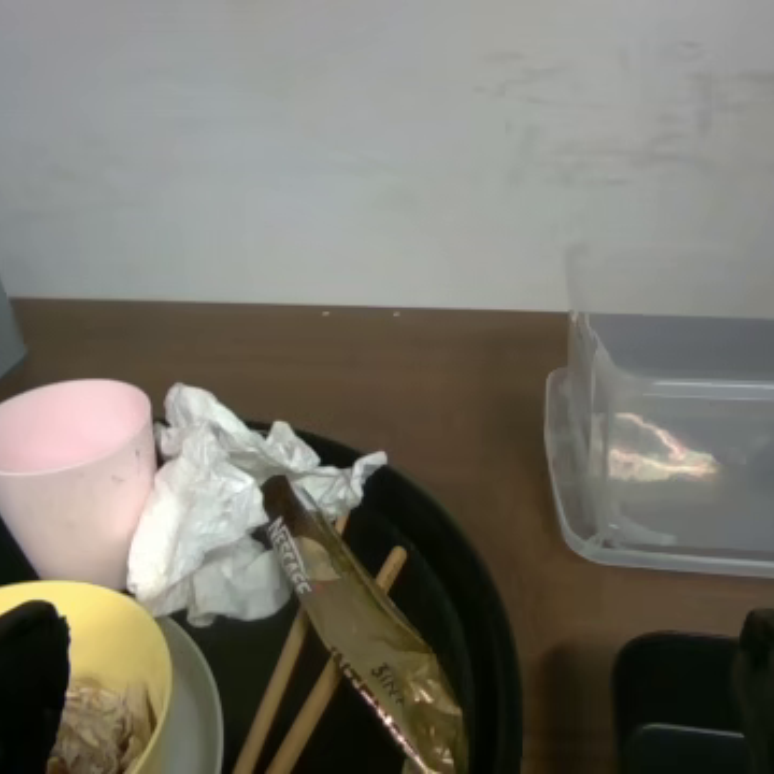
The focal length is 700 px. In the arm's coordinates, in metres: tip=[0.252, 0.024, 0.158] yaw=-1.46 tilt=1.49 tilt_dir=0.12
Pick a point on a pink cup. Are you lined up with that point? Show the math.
Pink cup: pixel (61, 443)
Spot straight below the gripper: below the picture
Error right in the picture ≈ -0.166 m
Error up in the picture ≈ 0.211 m
Picture right, in the arm's axes = (cos(yaw), sin(yaw)) = (cos(-1.46), sin(-1.46)) = (0.111, -0.994)
Picture up, in the arm's axes = (-sin(yaw), cos(yaw)) = (0.994, 0.111)
Move = error right · picture right + error up · picture up = -0.166 · (0.111, -0.994) + 0.211 · (0.994, 0.111) = (0.191, 0.188) m
New position = tip + move = (0.252, 0.024) + (0.191, 0.188) = (0.443, 0.212) m
Distance to move = √(0.191² + 0.188²) = 0.268 m
Lined up (within 0.02 m)? 0.268 ≥ 0.02, so no
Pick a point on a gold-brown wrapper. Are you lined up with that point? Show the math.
Gold-brown wrapper: pixel (381, 652)
Spot straight below the gripper: below the picture
Error right in the picture ≈ -0.010 m
Error up in the picture ≈ 0.118 m
Picture right, in the arm's axes = (cos(yaw), sin(yaw)) = (cos(-1.46), sin(-1.46)) = (0.111, -0.994)
Picture up, in the arm's axes = (-sin(yaw), cos(yaw)) = (0.994, 0.111)
Move = error right · picture right + error up · picture up = -0.010 · (0.111, -0.994) + 0.118 · (0.994, 0.111) = (0.116, 0.023) m
New position = tip + move = (0.252, 0.024) + (0.116, 0.023) = (0.368, 0.047) m
Distance to move = √(0.116² + 0.023²) = 0.118 m
Lined up (within 0.02 m)? 0.118 ≥ 0.02, so no
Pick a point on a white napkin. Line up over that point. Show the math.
White napkin: pixel (203, 568)
Spot straight below the gripper: below the picture
Error right in the picture ≈ -0.092 m
Error up in the picture ≈ 0.167 m
Picture right, in the arm's axes = (cos(yaw), sin(yaw)) = (cos(-1.46), sin(-1.46)) = (0.111, -0.994)
Picture up, in the arm's axes = (-sin(yaw), cos(yaw)) = (0.994, 0.111)
Move = error right · picture right + error up · picture up = -0.092 · (0.111, -0.994) + 0.167 · (0.994, 0.111) = (0.156, 0.110) m
New position = tip + move = (0.252, 0.024) + (0.156, 0.110) = (0.408, 0.134) m
Distance to move = √(0.156² + 0.110²) = 0.191 m
Already lined up (within 0.02 m)? 0.191 ≥ 0.02, so no
